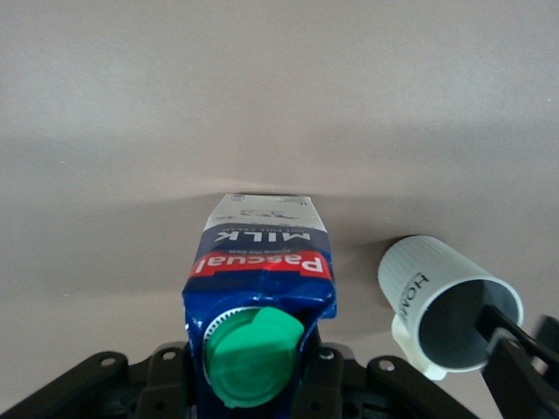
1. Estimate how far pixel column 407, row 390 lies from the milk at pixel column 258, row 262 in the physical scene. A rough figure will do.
6 cm
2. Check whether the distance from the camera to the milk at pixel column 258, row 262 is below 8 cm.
no
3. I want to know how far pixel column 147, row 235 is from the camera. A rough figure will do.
32 cm
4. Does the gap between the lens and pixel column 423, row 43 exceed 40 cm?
no
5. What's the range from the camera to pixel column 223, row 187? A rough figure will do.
31 cm
